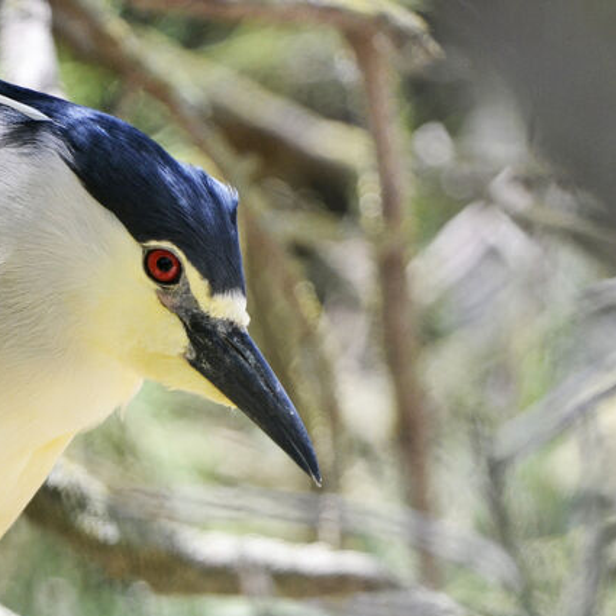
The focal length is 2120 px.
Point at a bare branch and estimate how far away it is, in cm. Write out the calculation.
Pixel: (197, 551)
Endpoints: (25, 512), (399, 584)
Size in pixels = √((399 - 25)² + (584 - 512)²) = 381 px
Real size ≈ 22.6 cm
Depth = focal length · real size / size in pixels = 2120 · 22.6 / 381 = 125.8 cm
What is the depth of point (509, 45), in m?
0.56
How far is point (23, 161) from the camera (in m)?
0.95
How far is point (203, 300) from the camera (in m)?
0.93
